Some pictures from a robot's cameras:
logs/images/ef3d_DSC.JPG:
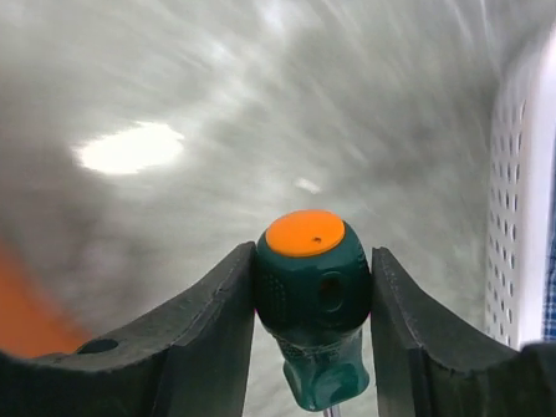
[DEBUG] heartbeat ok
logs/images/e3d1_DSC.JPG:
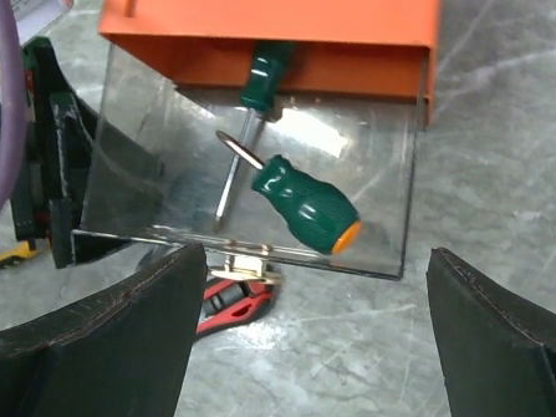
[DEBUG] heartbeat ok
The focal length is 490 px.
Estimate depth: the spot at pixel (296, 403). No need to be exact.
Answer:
0.35 metres
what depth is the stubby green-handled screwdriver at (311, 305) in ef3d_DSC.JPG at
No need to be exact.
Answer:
0.13 metres
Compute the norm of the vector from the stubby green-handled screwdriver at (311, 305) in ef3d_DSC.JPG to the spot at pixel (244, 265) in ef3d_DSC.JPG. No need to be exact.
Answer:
0.02 metres
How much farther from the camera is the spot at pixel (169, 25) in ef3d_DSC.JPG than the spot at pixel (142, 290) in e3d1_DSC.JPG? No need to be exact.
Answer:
0.11 metres
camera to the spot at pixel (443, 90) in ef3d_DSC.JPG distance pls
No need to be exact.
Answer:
0.22 metres
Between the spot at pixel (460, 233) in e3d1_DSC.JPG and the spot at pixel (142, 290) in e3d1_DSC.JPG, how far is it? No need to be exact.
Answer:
0.27 metres
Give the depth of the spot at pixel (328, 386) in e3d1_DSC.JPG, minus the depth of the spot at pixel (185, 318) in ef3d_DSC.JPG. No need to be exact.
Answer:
0.25 metres
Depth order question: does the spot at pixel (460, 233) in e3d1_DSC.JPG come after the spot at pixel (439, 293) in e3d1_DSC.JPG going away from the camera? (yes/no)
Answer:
Yes
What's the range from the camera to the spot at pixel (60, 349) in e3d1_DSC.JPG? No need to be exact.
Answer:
0.08 metres
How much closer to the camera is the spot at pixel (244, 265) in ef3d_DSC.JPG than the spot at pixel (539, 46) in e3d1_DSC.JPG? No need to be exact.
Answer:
0.20 metres
